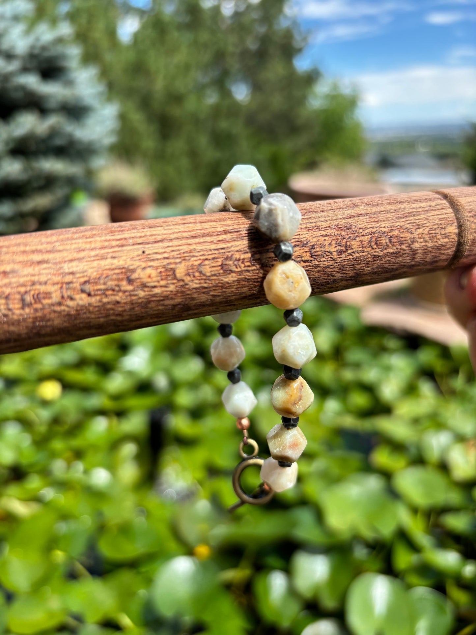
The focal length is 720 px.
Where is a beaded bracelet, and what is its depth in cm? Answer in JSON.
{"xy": [285, 340], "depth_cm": 16.4}
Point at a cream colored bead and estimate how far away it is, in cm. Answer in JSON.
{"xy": [277, 217], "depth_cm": 14.3}
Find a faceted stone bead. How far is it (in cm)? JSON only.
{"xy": [287, 285], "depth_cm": 14.7}
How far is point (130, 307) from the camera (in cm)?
14.1
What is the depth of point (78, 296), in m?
0.138
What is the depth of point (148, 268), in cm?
14.1
